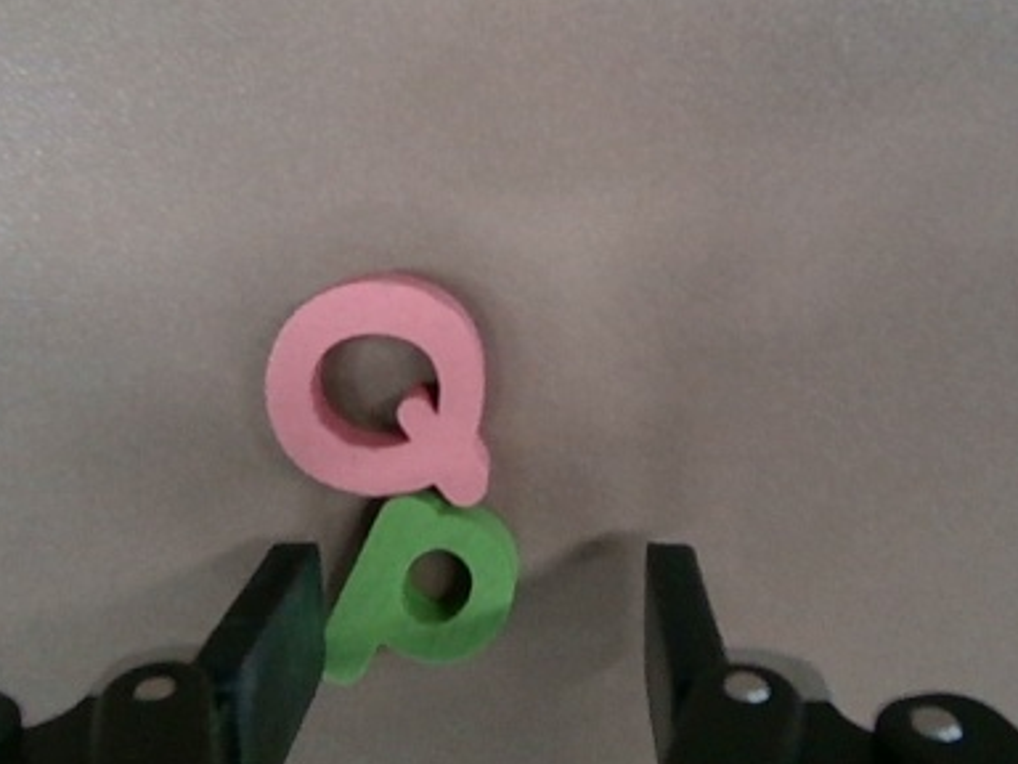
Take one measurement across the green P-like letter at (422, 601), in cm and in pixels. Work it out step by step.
Actual size: about 2.4 cm
Edges: (354, 570), (494, 634)
Size in pixels = sqrt((494 - 354)^2 + (634 - 570)^2) = 154 px
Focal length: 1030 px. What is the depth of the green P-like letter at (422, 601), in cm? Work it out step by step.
Depth = focal length * actual size / size in pixels = 1030 * 2.4 / 154 = 16.1 cm
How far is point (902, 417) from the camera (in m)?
0.162
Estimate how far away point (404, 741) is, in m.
0.165
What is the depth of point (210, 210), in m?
0.152
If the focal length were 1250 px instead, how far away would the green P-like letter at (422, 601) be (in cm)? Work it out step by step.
Depth = focal length * actual size / size in pixels = 1250 * 2.4 / 154 = 19.5 cm
